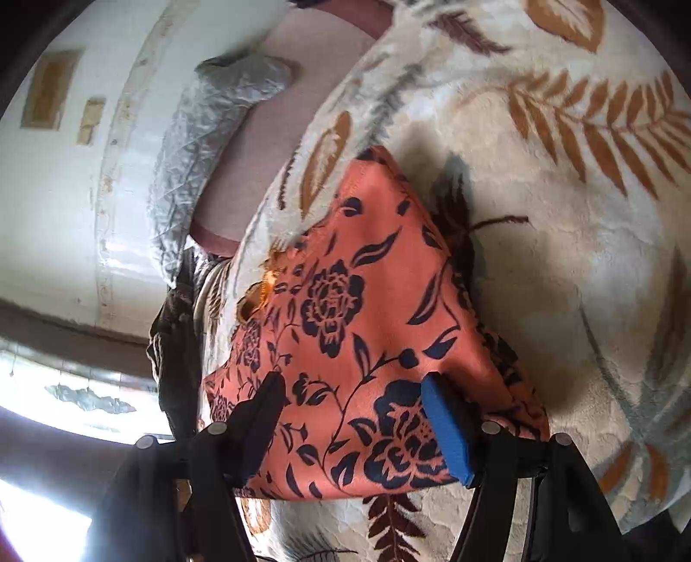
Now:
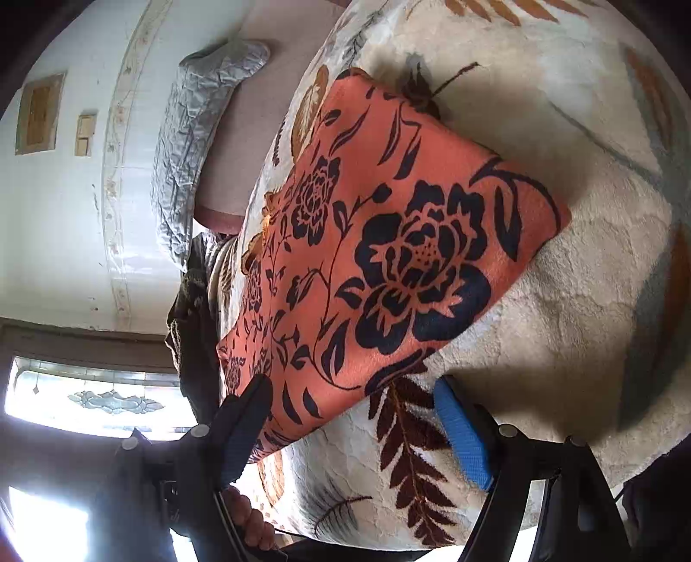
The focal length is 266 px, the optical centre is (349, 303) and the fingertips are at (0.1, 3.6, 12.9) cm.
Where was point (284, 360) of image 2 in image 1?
[289, 444]
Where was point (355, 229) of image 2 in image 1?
[378, 383]
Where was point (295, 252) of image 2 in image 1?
[304, 347]
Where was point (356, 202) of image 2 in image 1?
[382, 357]
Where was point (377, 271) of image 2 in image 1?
[389, 424]
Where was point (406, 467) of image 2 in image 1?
[390, 540]
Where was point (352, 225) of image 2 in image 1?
[375, 378]
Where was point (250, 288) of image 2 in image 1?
[246, 344]
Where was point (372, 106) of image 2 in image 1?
[404, 229]
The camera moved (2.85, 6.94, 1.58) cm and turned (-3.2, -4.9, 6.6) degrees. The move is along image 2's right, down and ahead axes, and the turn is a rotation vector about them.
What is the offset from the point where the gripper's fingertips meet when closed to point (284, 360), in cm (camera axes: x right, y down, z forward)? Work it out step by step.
Match in image 1: (289, 444)
Lens distortion: too large to triangulate
Estimated depth ≈ 19.4 cm
Right of the camera ≈ -5.0 cm
Down from the camera ≈ 4.3 cm
From the fingertips = (right, down, depth) - fingertips = (-5.0, 4.3, 19.4) - (0.1, 3.6, 12.9) = (-5.1, 0.7, 6.5) cm
Between the fingers? no
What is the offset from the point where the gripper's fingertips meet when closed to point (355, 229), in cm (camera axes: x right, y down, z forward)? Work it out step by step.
Match in image 1: (378, 383)
Lens distortion: small
With the camera's turn undone = (378, 383) rotated by (3.2, 4.9, -6.6) degrees = (409, 363)
Disparity in y = 363 - 229 = 134 px
Pixels from centre = 363 - 303 = 60 px
Depth = (focal length × move down - pixels from centre × move ahead) / disparity = (266 × 6.94 - 60 × 1.58) / 134 = (1846.04 - 94.8) / 134 = 1751.24 / 134 = 13.1 cm
Right of the camera ≈ 0.3 cm
Down from the camera ≈ -3.8 cm
From the fingertips = (right, down, depth) - fingertips = (0.3, -3.8, 13.1) - (0.1, 3.6, 12.9) = (0.2, -7.4, 0.2) cm
Between the fingers? no
